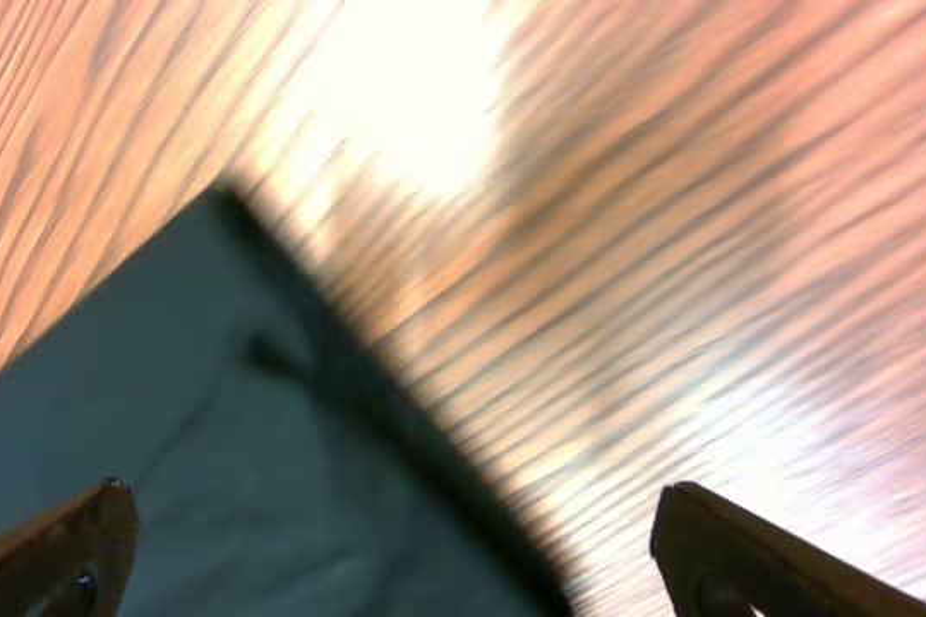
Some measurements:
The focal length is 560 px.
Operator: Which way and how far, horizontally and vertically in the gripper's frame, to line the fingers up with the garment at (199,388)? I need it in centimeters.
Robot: The gripper should go 6.7 centimeters left and 3.4 centimeters down.
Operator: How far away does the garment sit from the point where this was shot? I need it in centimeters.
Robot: The garment sits about 19.1 centimeters away.
